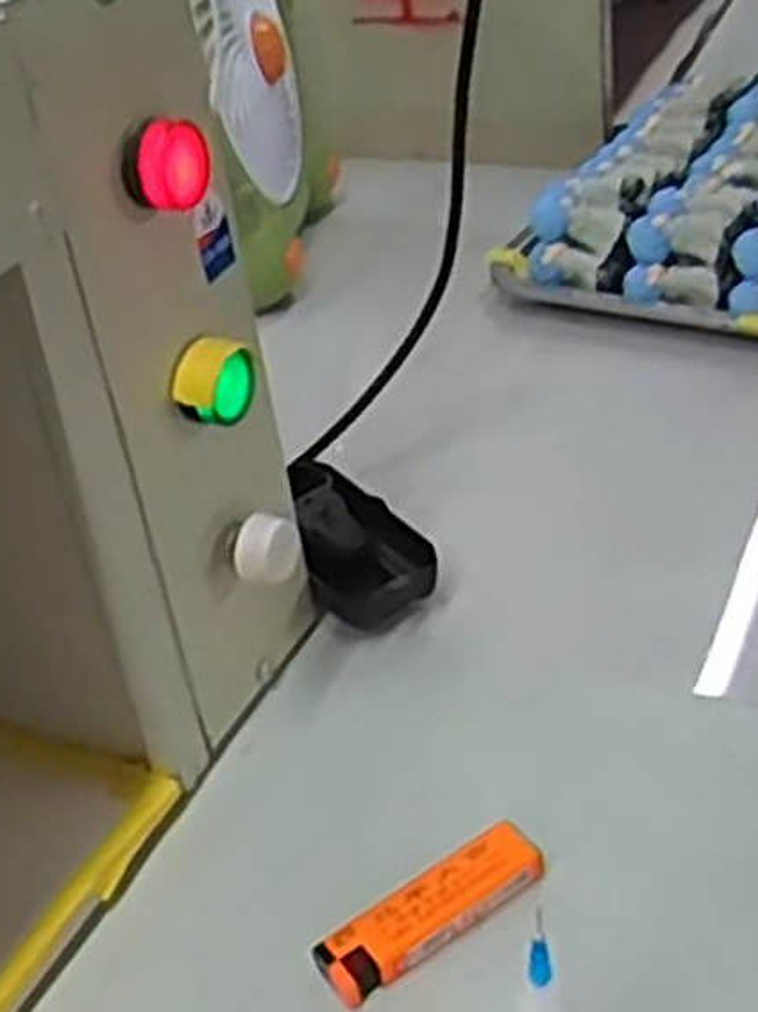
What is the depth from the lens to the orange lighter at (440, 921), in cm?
43.2
